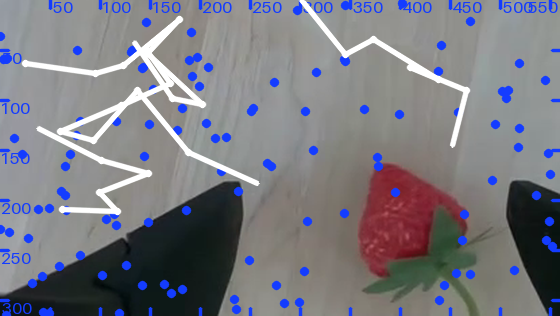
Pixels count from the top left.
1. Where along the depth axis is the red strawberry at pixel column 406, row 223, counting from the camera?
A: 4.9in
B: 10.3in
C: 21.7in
A
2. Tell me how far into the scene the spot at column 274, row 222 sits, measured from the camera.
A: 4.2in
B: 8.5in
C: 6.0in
C
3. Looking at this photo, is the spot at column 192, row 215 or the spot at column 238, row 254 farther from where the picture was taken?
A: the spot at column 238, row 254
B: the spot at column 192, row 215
A
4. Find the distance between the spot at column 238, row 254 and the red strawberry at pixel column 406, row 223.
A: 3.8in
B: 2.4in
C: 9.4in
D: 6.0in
B
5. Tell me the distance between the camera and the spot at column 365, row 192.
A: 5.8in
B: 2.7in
A
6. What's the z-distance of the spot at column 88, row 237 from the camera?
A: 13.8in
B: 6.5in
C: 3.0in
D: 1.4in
B
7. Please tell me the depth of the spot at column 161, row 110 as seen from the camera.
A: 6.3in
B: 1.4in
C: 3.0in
A
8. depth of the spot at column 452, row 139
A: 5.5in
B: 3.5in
A
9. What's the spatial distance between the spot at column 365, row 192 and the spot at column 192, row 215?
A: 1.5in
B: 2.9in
B
